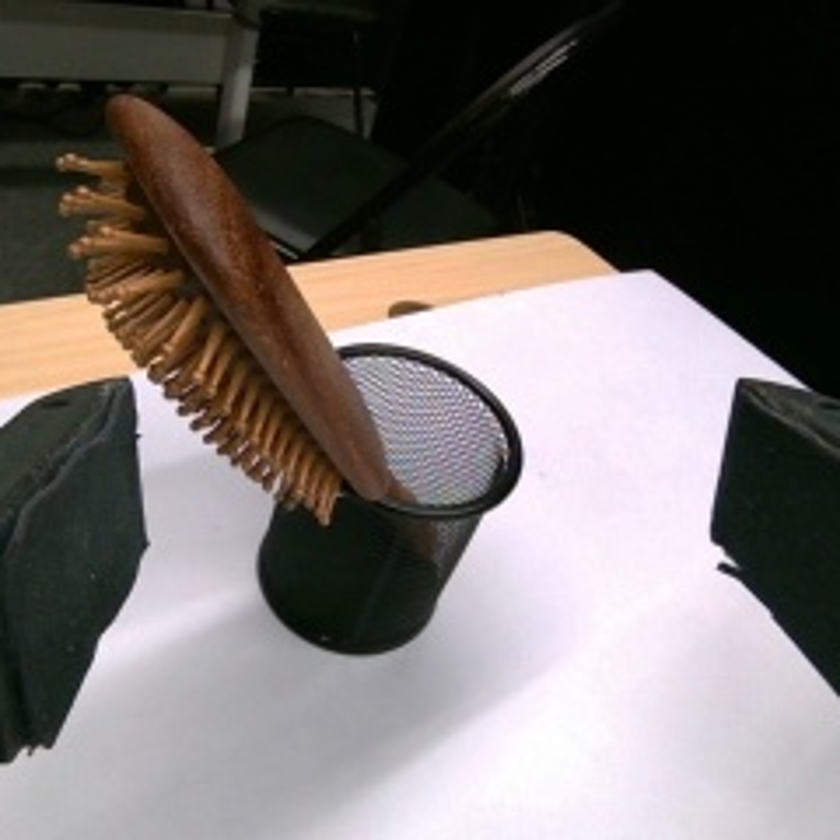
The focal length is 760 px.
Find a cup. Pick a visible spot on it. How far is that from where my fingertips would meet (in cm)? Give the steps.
Where the fingertips would meet: at (450, 463), depth ≈ 11.2 cm
Cup: at (386, 526), depth ≈ 26.1 cm
Forward = object depth − fingertip depth = 26.1 − 11.2 = 14.9 cm
Right of the fingertips ≈ -0.8 cm
Down from the fingertips ≈ 3.1 cm
Total distance = √(forward² + right² + down²) = √(14.9² + (-0.8)² + 3.1²) = 15.2 cm
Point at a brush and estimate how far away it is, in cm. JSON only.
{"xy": [229, 299], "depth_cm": 15.2}
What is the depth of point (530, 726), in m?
0.315
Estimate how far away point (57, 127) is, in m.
1.877
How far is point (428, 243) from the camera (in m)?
1.015
